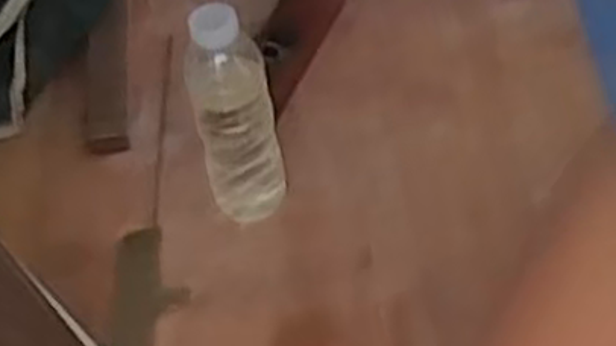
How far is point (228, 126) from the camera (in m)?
0.80
